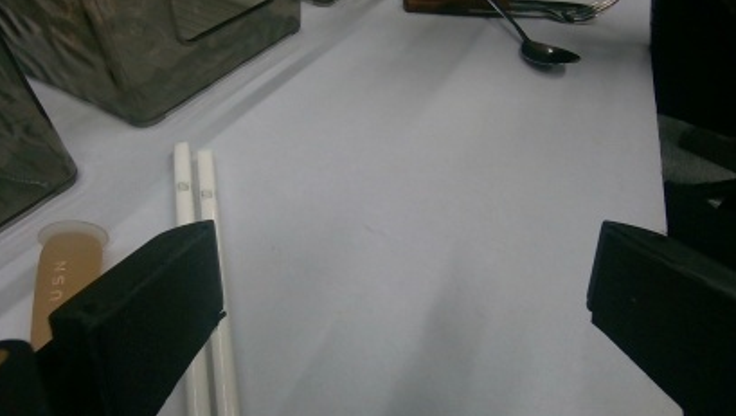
**How distant is the tan-handled spoon @ <65, 271> from the metal spoon @ <547, 53>, in meters?**
0.319 m

**What is the distance between the camera and the metal spoon @ <547, 53>, in meters?**
0.293 m

**Depth comparison between the point at <515, 87> and the tan-handled spoon @ <65, 271>: which is farther?**
the point at <515, 87>

**What's the depth to the point at <353, 76>, in meters?**
0.260 m

**What depth does the camera see the point at <418, 353> at, in meters?**
0.142 m

**Tell me the depth offset from the point at <610, 370> to the point at <571, 58>. (Unit: meters)**
0.140 m

